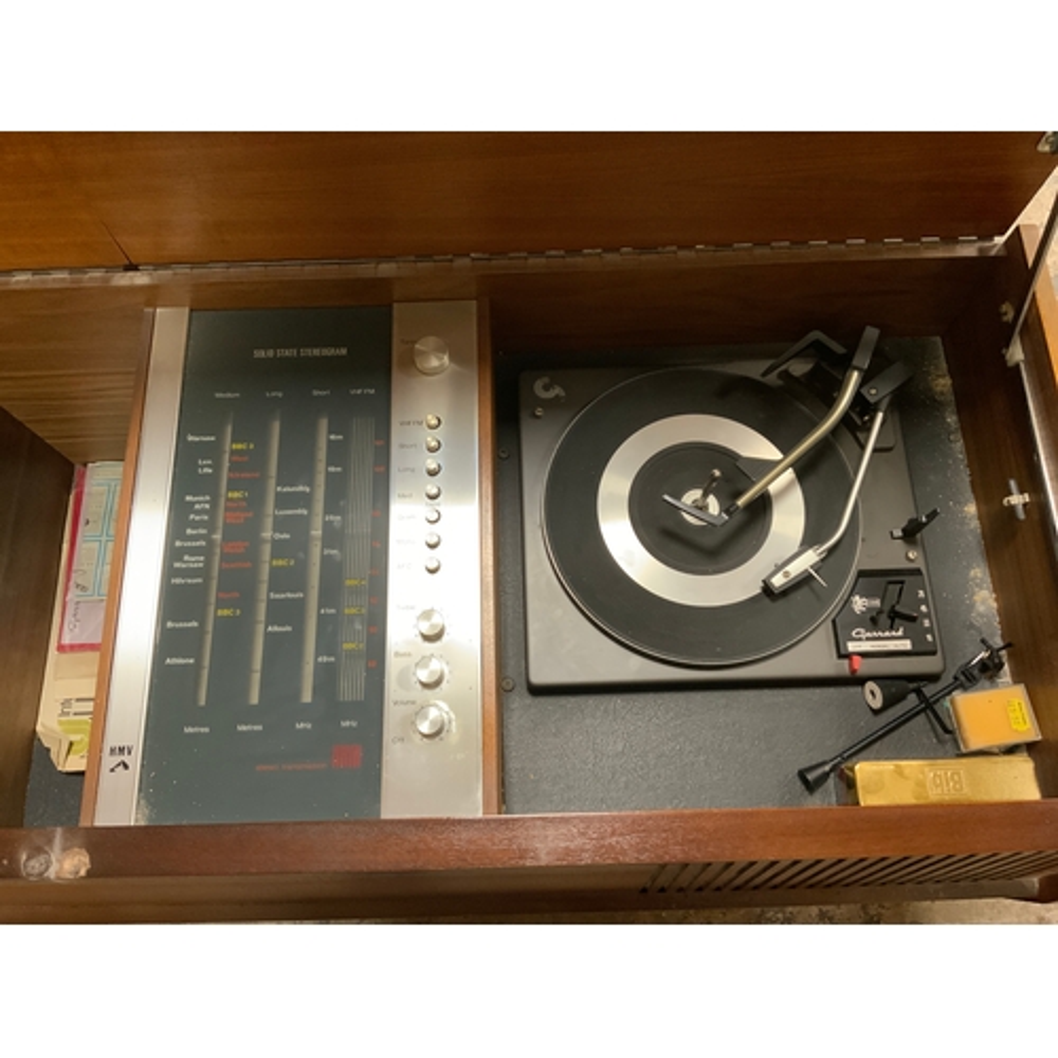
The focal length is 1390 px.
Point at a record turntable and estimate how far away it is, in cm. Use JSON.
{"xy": [722, 523], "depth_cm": 120.2}
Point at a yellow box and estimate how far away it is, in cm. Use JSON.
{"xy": [942, 781], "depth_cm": 108.6}
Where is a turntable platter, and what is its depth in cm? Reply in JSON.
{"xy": [678, 551], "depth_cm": 120.0}
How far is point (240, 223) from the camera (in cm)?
114.2
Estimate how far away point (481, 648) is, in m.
1.09
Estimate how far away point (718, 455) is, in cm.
123.6
